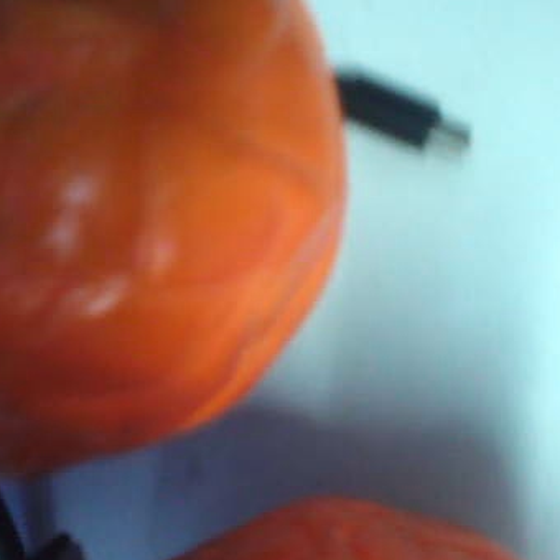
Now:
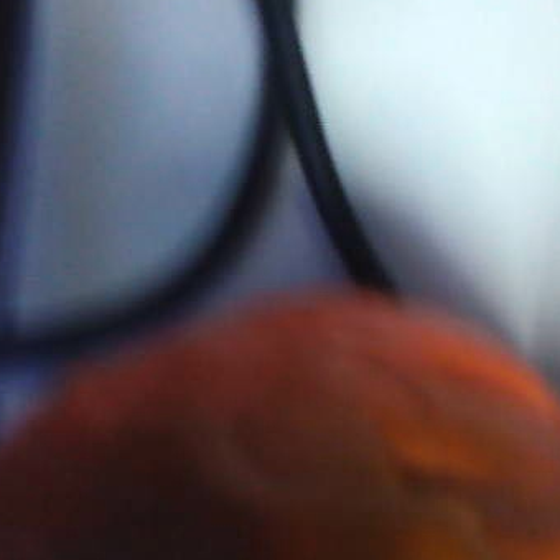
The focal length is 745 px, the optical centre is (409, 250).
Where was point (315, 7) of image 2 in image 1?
out of view
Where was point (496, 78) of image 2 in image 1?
out of view
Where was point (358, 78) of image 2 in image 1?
out of view
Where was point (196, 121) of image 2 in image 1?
out of view
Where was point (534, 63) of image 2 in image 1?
out of view
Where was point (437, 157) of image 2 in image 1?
out of view
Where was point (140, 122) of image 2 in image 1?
out of view
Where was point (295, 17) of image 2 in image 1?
out of view
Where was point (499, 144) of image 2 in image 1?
out of view
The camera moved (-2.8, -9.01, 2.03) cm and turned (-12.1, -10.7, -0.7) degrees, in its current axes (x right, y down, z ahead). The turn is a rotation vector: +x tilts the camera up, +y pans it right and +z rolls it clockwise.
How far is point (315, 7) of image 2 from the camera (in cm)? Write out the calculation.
Same point in image 1: out of view, so can't triangulate
Depth by eye: about 10.0 cm
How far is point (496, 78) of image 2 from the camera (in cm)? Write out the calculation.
Same point in image 1: out of view, so can't triangulate
Depth by eye: about 9.9 cm
